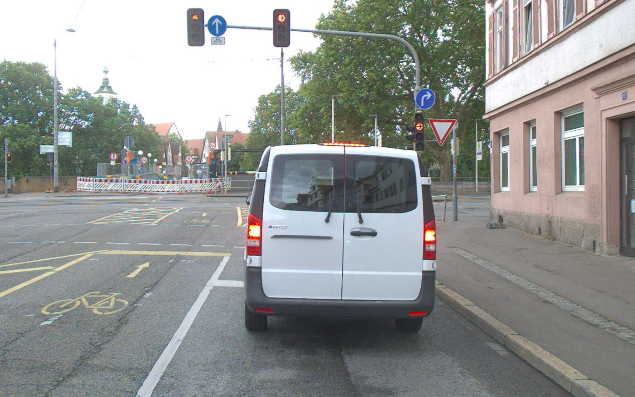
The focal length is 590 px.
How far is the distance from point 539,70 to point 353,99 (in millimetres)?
29777

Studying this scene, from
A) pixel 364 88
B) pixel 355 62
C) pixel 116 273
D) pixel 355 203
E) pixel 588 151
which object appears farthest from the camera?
pixel 364 88

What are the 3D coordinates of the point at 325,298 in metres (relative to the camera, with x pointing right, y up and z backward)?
(0.07, -0.87, -5.48)

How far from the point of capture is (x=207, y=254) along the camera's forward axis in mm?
11815

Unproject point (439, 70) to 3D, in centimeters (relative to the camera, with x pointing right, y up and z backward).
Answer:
(873, 873, -4256)

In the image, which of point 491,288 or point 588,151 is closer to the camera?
point 491,288

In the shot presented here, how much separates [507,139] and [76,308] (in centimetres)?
1527

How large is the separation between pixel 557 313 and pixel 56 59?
4599cm

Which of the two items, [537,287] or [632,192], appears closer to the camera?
[537,287]

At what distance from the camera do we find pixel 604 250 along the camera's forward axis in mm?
11670

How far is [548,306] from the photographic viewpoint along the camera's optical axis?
287 inches

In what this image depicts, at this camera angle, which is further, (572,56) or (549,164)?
(549,164)

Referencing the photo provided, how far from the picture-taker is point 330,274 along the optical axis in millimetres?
5426

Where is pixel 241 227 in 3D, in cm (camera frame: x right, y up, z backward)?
(-227, -82, -1773)

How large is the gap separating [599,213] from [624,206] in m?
0.56

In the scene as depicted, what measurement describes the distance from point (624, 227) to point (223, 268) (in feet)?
25.0

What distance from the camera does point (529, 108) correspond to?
15.9 meters

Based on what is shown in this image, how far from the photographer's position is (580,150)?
13247 millimetres

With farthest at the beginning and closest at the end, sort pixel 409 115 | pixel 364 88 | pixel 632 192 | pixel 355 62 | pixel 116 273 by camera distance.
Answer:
1. pixel 409 115
2. pixel 364 88
3. pixel 355 62
4. pixel 632 192
5. pixel 116 273

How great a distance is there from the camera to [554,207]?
46.8 ft

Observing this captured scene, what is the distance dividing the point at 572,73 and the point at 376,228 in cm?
955

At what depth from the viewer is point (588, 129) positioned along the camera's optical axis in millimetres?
12403

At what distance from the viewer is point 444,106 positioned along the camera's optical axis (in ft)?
162
